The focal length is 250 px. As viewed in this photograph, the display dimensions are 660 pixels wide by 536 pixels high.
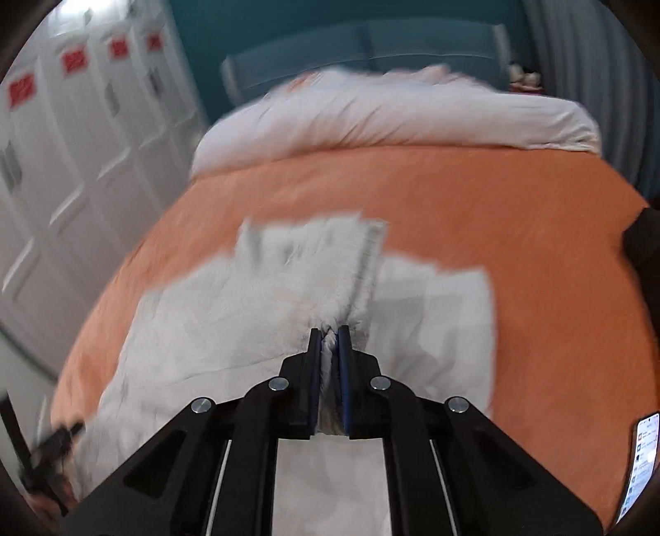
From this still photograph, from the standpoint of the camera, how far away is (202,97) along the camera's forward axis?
1505 millimetres

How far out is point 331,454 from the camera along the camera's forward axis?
16.1 cm

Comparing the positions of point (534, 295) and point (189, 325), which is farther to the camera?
point (189, 325)

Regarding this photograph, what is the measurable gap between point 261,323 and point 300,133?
0.68m

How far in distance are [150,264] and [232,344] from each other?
43.3 cm

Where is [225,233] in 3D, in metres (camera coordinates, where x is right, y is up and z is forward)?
(-0.226, 0.076, 0.516)

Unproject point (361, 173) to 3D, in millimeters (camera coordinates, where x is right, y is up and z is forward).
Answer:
(75, 226, 569)

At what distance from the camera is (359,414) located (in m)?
0.07

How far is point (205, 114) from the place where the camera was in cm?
161.9

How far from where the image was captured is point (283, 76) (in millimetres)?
1243

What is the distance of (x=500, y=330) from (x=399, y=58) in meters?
1.58

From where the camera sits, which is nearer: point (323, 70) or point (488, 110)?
point (488, 110)

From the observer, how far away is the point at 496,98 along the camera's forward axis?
51.4 cm

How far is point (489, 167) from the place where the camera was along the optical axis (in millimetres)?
482

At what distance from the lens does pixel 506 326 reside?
22.9 cm

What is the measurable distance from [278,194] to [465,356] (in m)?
0.53

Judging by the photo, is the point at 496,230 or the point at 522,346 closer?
the point at 522,346
